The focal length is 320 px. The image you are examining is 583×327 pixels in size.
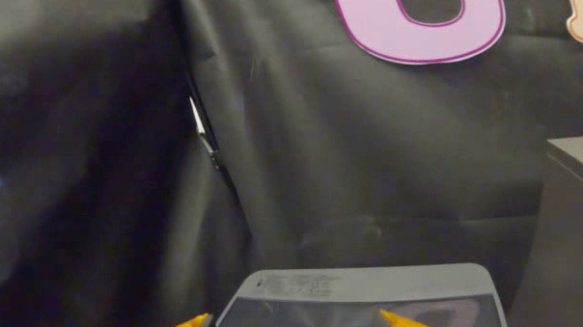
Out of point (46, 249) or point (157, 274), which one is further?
point (157, 274)

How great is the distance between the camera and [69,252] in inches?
10.93

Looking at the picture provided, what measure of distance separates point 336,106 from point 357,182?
9.5cm

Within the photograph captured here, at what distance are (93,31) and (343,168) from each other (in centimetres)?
31.6

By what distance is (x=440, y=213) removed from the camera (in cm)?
31.3

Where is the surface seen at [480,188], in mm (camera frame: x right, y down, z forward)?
(197, 26, 288)

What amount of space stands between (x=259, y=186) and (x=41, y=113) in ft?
0.866

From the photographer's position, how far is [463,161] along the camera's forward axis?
0.932ft

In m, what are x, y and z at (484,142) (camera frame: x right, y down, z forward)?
(0.187, -0.028, 0.268)

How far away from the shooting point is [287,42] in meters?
0.286

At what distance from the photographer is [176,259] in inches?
14.15

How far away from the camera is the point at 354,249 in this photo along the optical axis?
35.7 centimetres

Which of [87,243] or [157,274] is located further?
[157,274]

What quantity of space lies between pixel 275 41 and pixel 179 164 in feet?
0.620

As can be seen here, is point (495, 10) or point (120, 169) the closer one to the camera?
point (495, 10)

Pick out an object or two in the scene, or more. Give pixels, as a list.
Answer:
- grey band (361, 283)

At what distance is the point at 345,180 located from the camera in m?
0.332

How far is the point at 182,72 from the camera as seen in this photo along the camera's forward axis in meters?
0.346
